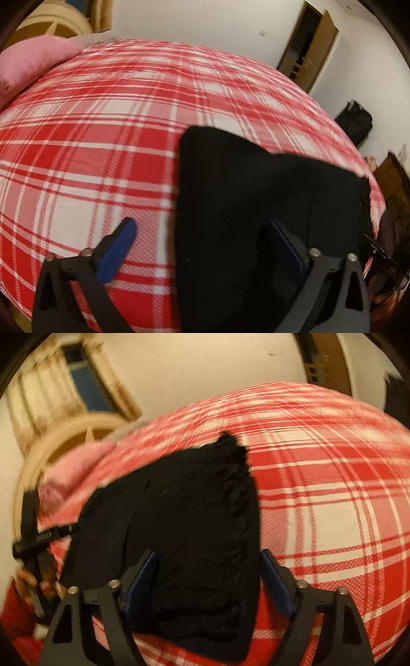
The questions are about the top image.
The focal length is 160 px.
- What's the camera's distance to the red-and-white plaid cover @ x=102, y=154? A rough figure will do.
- 0.14 metres
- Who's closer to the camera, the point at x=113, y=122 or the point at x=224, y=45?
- the point at x=113, y=122
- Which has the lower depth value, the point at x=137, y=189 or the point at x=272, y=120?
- the point at x=137, y=189
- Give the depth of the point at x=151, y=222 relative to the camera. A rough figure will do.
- 0.11 metres
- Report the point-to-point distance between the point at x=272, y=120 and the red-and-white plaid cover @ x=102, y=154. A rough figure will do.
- 0.30 metres
